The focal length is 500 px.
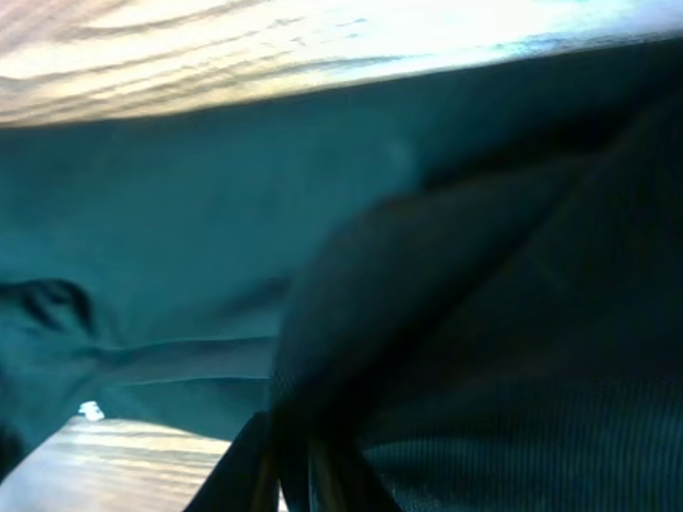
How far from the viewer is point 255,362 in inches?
6.92

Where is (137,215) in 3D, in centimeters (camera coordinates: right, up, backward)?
(-7.2, 1.4, -16.8)

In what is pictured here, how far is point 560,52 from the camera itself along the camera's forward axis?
0.411ft

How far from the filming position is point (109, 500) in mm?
303

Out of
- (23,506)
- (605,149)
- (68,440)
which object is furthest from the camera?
(23,506)

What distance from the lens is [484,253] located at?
129mm

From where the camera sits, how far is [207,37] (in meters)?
0.159

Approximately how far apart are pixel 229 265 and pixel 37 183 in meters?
0.081

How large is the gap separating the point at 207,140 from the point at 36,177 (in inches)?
3.01

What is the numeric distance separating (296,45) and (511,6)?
60 millimetres

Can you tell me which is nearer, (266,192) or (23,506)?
(266,192)

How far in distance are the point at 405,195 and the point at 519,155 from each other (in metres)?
0.030

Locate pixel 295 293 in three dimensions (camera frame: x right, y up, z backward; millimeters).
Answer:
(-15, -12, -158)

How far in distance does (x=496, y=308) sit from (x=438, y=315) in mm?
14

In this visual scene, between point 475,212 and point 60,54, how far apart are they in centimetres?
16.9

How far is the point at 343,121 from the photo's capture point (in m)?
0.140

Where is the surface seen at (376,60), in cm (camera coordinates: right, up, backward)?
(1.0, 5.5, -14.2)

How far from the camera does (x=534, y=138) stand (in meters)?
0.130

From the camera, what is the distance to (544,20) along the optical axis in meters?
0.124

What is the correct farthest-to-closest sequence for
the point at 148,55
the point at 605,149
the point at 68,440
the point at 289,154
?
the point at 68,440 → the point at 148,55 → the point at 289,154 → the point at 605,149

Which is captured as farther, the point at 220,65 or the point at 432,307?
the point at 220,65

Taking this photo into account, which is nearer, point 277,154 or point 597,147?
point 597,147

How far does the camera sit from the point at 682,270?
11.3cm
